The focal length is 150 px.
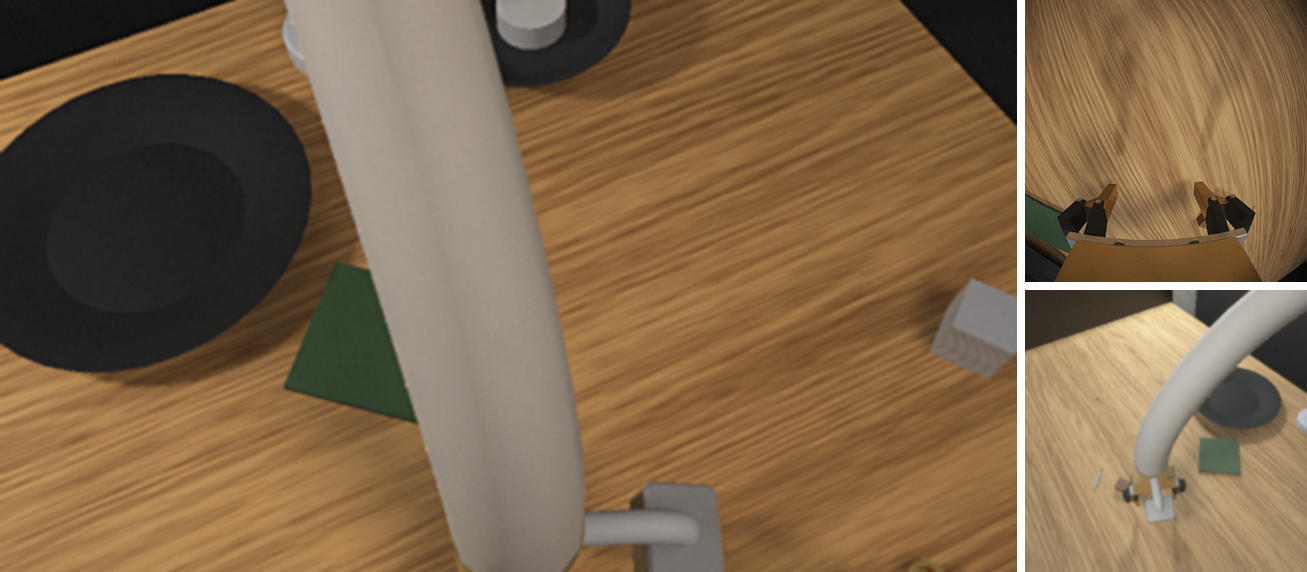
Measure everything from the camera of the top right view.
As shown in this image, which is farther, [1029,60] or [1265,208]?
[1265,208]

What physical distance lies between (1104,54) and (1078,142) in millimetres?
88

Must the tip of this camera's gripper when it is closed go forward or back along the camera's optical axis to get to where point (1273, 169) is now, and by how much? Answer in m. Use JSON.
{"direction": "forward", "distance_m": 0.031}

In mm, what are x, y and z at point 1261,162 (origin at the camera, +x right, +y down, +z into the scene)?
(113, 25, 154)

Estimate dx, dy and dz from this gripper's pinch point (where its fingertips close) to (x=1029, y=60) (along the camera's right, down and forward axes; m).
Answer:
(-0.143, -0.135, -0.024)

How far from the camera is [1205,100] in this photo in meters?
0.133

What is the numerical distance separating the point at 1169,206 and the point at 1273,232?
224mm

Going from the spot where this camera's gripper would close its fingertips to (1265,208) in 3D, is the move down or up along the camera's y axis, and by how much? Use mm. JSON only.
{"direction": "down", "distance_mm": 53}

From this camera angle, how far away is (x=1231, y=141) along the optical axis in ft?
0.473

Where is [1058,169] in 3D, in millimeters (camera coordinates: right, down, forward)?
(-118, 32, 135)

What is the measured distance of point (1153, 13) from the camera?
0.356 ft

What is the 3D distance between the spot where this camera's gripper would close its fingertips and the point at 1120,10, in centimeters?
17.6

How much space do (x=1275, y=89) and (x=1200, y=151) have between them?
0.114m

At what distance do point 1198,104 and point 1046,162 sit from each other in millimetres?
173

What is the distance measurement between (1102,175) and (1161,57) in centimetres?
12.7

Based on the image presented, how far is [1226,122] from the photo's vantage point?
0.456ft

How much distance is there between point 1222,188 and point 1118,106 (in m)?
0.137

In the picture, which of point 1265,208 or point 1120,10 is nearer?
point 1120,10

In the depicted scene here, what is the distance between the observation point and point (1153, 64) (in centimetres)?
12.1

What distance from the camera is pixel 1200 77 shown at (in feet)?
0.418

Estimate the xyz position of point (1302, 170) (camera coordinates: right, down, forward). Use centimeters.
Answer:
(21.4, 4.5, 16.7)

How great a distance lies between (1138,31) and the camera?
0.369ft

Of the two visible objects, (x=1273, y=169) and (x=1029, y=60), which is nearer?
(x=1029, y=60)

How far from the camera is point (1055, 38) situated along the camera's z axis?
0.102m

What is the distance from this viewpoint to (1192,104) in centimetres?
13.2
